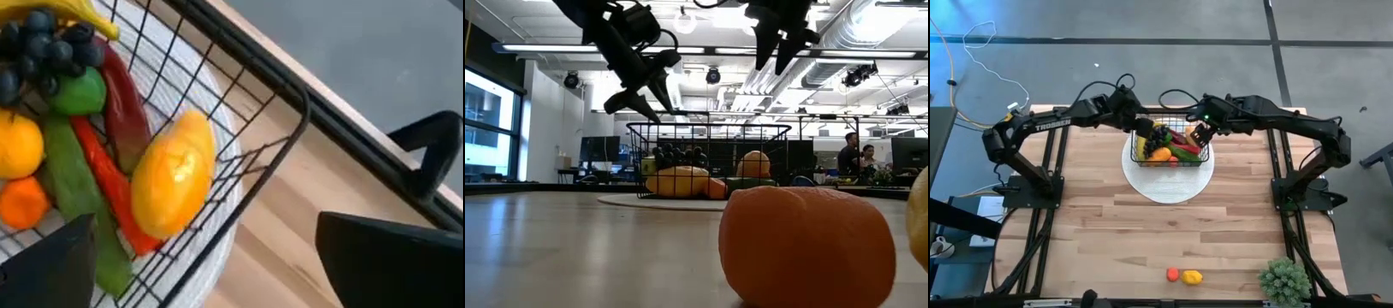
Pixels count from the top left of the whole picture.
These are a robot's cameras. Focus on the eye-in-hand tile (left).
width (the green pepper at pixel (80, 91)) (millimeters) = 32
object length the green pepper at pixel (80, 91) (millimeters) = 46
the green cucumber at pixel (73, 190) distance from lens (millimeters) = 315
